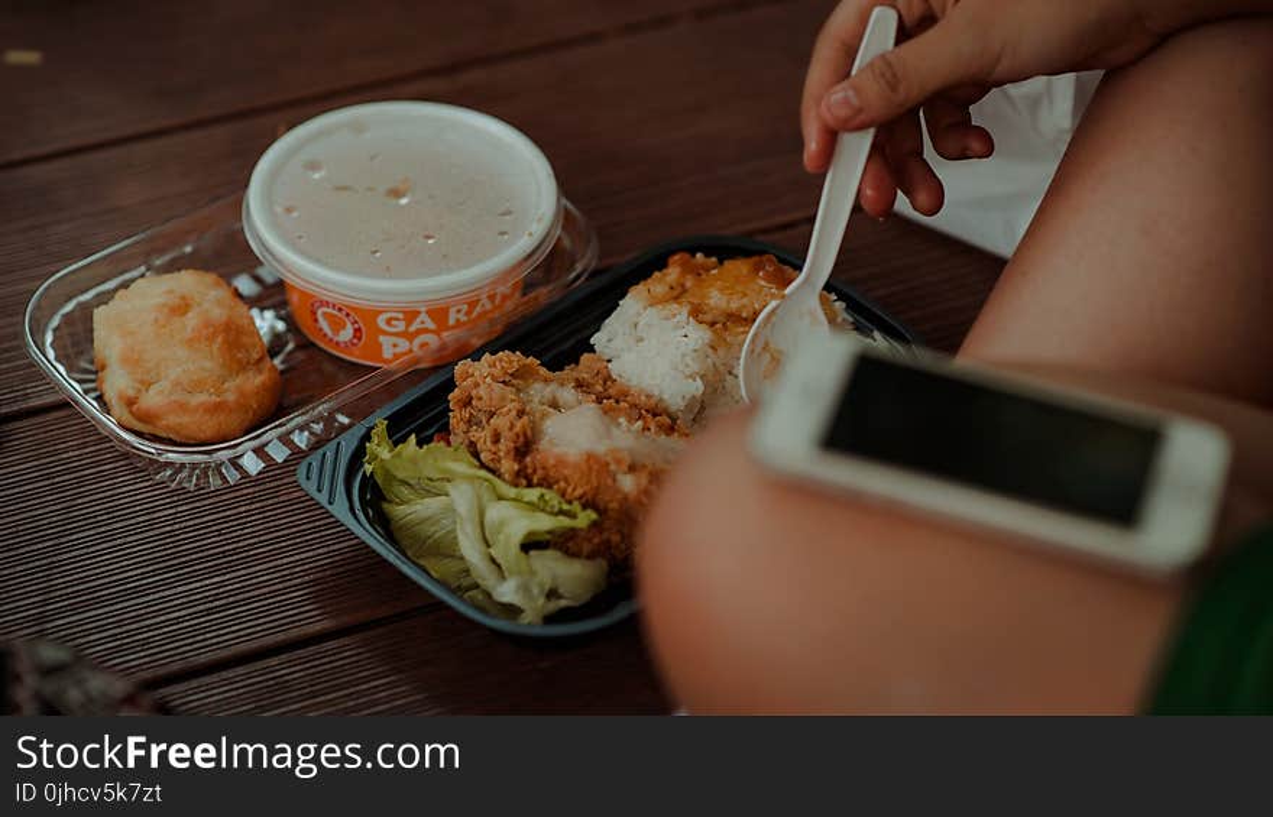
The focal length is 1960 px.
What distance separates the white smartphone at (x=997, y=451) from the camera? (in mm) 467
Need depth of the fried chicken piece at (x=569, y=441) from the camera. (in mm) 622
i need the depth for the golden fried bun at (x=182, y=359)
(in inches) 26.4
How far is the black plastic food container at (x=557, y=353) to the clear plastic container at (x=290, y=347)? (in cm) 10.5
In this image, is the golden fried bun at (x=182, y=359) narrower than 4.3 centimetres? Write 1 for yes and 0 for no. 0
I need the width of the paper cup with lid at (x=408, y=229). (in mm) 126
